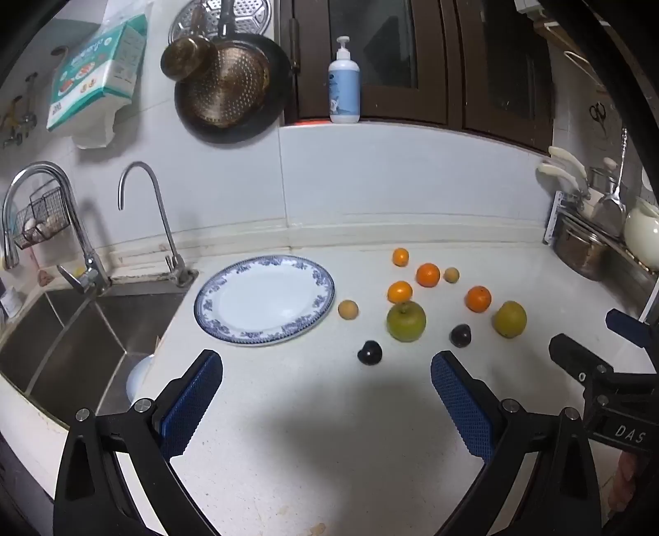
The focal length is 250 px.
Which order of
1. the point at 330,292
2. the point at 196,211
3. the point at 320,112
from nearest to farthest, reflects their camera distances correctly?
the point at 330,292
the point at 320,112
the point at 196,211

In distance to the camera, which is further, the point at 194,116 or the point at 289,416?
the point at 194,116

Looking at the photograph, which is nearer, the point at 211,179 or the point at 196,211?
the point at 211,179

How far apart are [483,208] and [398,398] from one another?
1.635 feet

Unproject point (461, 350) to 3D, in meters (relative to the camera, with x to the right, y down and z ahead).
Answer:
(0.170, 0.089, 0.279)

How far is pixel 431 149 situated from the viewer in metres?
0.431

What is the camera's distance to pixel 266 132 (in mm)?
403

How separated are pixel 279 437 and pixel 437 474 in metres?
0.151

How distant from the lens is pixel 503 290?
14.75 inches

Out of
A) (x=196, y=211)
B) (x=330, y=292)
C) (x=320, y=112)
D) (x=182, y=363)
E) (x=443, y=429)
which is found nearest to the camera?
(x=443, y=429)

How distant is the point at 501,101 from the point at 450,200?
334 millimetres

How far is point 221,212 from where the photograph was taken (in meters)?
0.487

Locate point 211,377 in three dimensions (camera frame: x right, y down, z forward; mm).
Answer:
(-45, 38, 87)

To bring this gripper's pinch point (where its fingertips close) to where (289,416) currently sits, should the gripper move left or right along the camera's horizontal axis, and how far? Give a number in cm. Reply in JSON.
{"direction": "left", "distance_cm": 3.7}

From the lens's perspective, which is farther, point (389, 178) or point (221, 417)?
point (389, 178)

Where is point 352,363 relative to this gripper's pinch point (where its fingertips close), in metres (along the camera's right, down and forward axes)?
(0.030, 0.061, 0.148)

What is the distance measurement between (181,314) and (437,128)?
0.600m

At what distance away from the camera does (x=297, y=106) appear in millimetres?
438

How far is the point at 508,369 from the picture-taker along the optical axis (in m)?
0.243

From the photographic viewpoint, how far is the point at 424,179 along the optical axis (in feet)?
1.534

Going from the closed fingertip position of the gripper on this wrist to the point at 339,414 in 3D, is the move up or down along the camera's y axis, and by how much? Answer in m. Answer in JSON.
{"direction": "down", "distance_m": 0.098}

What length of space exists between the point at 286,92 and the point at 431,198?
36.0 centimetres

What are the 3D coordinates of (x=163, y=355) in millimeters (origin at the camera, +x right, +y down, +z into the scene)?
(-224, 103, 284)

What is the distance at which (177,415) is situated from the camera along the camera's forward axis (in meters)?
0.061

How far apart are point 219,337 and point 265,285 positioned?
0.438ft

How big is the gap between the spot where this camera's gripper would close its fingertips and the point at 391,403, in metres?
0.151

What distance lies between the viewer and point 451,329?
31.3cm
